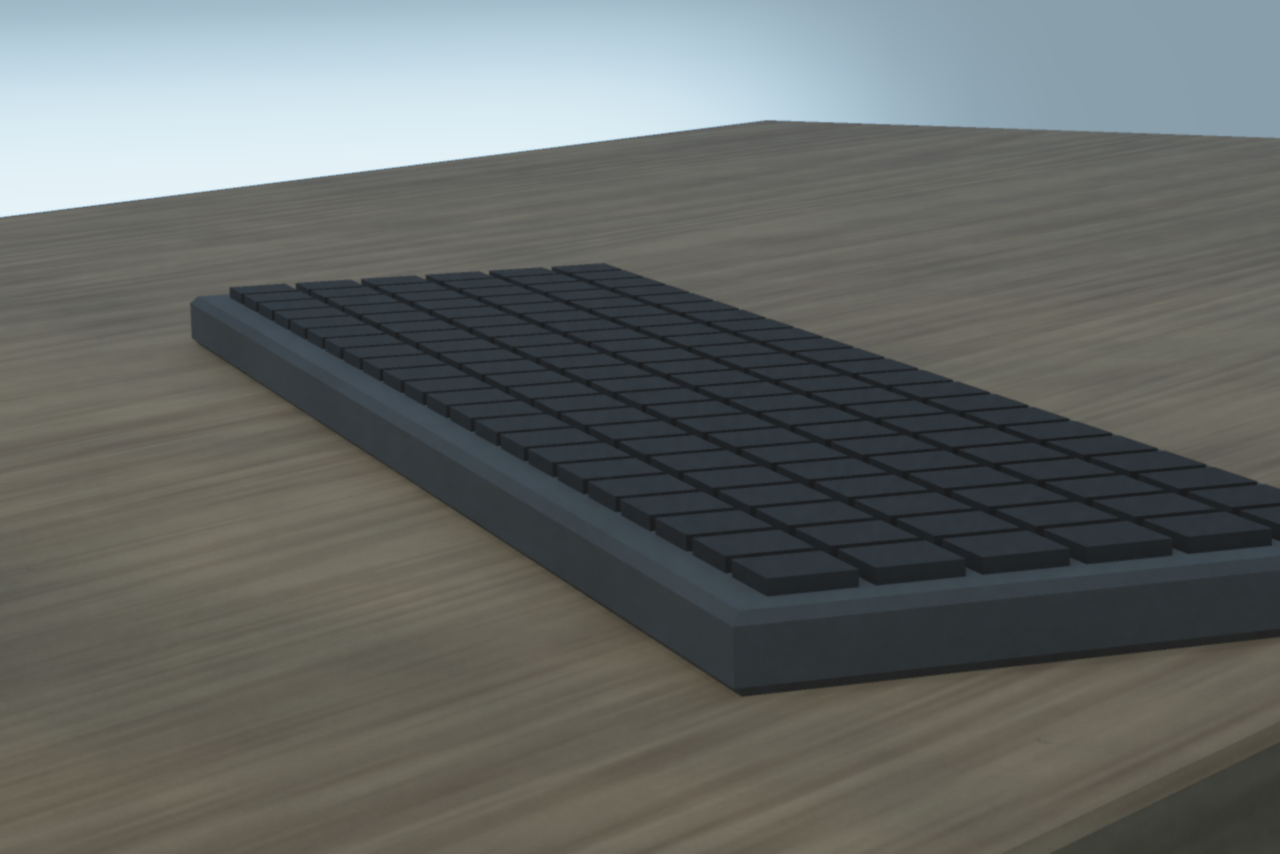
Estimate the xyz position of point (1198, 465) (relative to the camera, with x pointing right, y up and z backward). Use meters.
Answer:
(0.105, -0.007, -0.603)

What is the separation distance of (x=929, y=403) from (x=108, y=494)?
177 millimetres

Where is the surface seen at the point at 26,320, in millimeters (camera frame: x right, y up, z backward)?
(-186, 32, -970)

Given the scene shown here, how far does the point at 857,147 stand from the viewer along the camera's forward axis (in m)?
1.503

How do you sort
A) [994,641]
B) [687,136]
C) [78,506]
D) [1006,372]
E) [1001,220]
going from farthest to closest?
1. [687,136]
2. [1001,220]
3. [1006,372]
4. [78,506]
5. [994,641]

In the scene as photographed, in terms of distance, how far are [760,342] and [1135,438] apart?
9.9 centimetres

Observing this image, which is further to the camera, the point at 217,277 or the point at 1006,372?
the point at 217,277

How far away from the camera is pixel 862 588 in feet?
1.705

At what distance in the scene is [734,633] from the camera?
504 mm

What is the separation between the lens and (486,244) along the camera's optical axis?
114.2 centimetres

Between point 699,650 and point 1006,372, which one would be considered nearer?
point 699,650

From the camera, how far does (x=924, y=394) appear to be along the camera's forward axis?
0.691 meters

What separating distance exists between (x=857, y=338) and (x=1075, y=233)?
0.859ft

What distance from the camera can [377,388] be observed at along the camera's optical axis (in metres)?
0.735

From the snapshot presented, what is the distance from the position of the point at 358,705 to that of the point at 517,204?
781 millimetres

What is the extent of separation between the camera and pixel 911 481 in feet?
1.969

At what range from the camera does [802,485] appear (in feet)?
1.942
